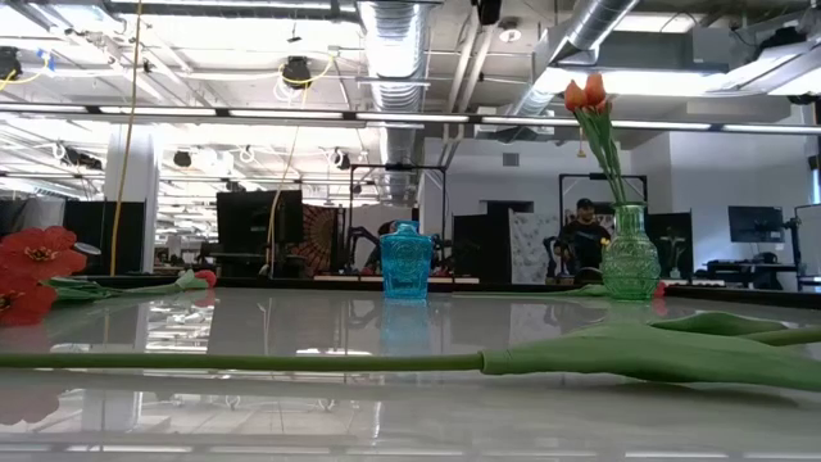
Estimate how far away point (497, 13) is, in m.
0.41
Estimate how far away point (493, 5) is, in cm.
40.5
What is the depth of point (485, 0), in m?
0.40
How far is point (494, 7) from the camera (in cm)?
40.6
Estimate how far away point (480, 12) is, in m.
0.41
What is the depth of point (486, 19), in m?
0.42
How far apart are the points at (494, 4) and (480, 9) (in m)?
0.01
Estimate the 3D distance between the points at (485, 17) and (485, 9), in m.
0.009
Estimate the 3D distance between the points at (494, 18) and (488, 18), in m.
0.006
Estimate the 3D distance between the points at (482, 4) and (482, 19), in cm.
1.8
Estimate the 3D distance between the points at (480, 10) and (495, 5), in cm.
1.5
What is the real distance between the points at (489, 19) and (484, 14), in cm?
0.9
